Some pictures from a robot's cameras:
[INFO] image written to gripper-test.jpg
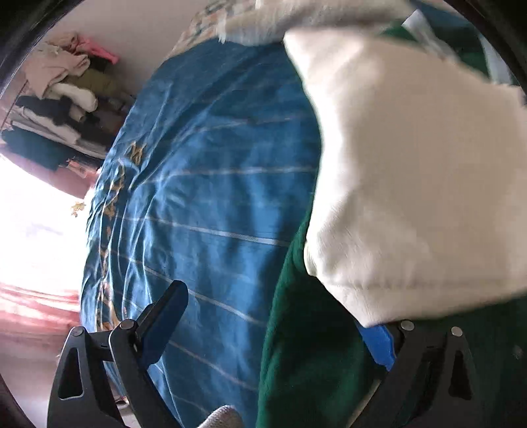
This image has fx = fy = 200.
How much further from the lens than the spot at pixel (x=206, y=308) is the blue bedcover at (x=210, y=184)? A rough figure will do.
3 cm.

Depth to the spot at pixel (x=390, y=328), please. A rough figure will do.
6 cm.

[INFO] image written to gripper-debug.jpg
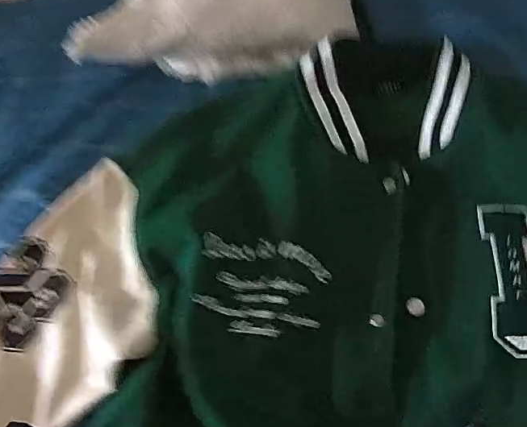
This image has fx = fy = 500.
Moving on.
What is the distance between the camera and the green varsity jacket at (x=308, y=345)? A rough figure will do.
36 cm.

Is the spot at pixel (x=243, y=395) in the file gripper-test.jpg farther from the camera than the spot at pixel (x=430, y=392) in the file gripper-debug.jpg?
No.

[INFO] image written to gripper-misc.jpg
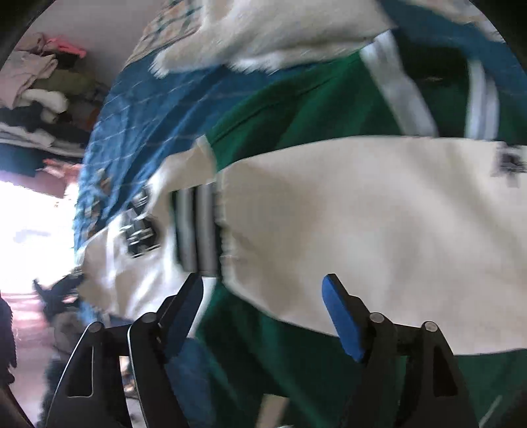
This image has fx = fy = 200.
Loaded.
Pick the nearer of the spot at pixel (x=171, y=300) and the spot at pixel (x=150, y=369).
The spot at pixel (x=150, y=369).

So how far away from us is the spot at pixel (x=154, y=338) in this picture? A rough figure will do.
6 cm.

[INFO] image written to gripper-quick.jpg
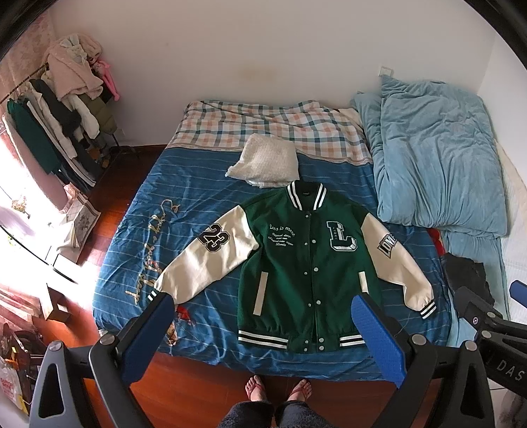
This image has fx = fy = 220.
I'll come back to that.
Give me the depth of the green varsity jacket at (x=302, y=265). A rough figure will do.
70 cm.

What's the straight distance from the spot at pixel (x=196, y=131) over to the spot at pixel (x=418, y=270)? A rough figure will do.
128 cm.

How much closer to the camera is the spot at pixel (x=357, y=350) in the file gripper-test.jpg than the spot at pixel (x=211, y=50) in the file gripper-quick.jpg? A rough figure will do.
90 cm.

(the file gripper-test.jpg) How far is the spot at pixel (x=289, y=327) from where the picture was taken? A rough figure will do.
12 cm.

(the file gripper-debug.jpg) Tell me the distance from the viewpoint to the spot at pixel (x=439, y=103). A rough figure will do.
42 cm.

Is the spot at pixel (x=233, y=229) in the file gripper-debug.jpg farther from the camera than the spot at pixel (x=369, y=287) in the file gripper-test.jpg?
Yes.

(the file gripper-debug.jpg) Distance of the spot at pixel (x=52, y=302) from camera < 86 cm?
Yes.

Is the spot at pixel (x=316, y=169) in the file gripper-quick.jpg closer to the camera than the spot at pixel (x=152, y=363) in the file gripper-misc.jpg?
No.

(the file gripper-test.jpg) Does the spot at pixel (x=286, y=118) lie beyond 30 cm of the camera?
No.

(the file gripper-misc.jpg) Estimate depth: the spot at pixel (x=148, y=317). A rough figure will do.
7 cm.

